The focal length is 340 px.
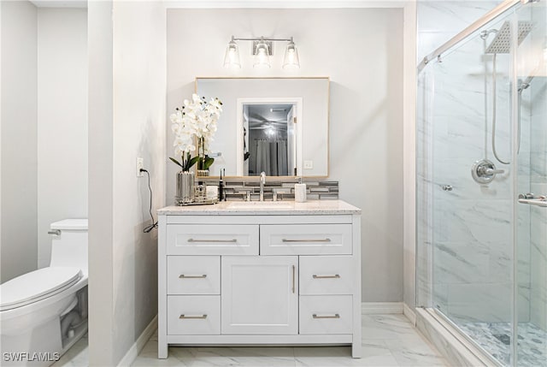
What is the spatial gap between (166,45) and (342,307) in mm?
2256

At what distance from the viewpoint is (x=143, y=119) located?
217cm

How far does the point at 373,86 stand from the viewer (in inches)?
104

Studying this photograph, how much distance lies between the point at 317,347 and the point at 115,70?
1.97m

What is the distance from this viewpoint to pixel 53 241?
2375mm

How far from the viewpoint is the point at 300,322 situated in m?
1.99

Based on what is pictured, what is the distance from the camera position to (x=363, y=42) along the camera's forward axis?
2.65 meters

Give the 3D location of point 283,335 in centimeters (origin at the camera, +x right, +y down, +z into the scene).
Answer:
(6, 89, 200)

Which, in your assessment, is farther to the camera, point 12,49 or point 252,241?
point 12,49

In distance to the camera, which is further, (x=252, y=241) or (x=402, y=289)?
(x=402, y=289)

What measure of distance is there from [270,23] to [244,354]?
2.35 meters

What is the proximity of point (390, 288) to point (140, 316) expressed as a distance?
182cm

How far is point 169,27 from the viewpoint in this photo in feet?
8.67

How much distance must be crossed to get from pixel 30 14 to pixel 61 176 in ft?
4.03

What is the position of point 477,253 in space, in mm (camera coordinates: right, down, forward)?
(1205, 414, 2023)

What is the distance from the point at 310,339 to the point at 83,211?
75.4 inches

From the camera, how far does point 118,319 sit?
5.92 ft

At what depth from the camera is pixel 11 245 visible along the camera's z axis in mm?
2477

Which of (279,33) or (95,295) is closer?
(95,295)

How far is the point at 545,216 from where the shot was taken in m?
1.67

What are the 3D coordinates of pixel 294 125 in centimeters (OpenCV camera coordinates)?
(16, -45, 262)
